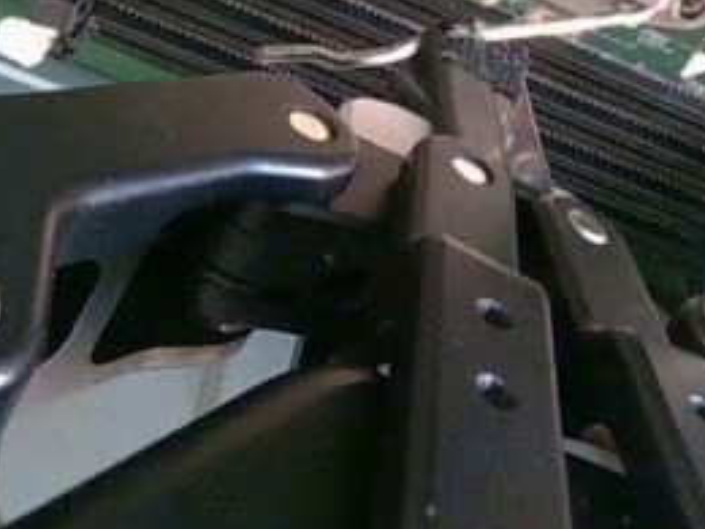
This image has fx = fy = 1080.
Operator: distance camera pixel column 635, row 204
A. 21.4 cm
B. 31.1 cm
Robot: A
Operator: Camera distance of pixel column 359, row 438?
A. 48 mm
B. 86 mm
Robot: B
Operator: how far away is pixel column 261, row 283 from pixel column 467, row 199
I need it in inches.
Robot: 0.9 in
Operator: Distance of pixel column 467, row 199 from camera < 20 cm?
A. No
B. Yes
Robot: B
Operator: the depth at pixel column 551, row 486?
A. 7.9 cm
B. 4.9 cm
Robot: A
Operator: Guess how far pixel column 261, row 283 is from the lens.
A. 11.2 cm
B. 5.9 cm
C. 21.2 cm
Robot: A
